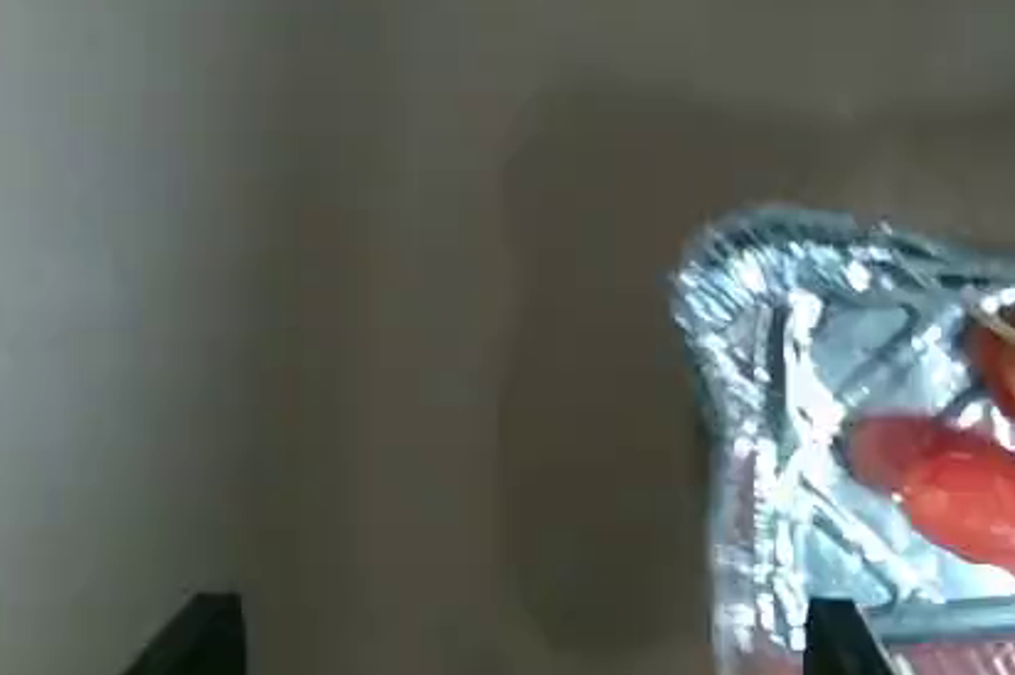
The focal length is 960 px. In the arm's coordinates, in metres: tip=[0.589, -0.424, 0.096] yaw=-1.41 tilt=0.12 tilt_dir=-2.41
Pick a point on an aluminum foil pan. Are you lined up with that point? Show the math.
Aluminum foil pan: at (819, 319)
Spot straight below the gripper: (530, 410)
Offset right in the image ≈ 0.073 m
Offset up in the image ≈ 0.025 m
Image right, in the arm's axes = (cos(yaw), sin(yaw)) = (cos(-1.41), sin(-1.41)) = (0.160, -0.987)
Image up, in the arm's axes = (-sin(yaw), cos(yaw)) = (0.987, 0.160)
Move = offset right × image right + offset up × image up = 0.073 × (0.160, -0.987) + 0.025 × (0.987, 0.160) = (0.036, -0.068) m
Target = tip + move = (0.589, -0.424) + (0.036, -0.068) = (0.625, -0.492) m
Distance to move = √(0.036² + (-0.068)²) = 0.077 m
Lined up (within 0.02 m)? 0.077 ≥ 0.02, so no
